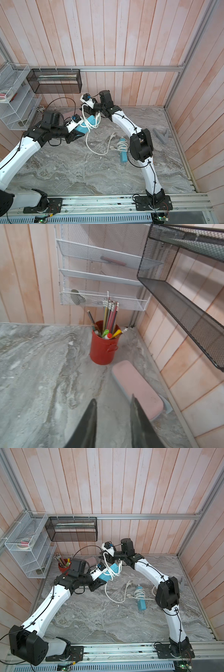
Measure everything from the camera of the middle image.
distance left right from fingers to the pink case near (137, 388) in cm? 6.1 to the right
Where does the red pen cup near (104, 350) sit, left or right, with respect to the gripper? left
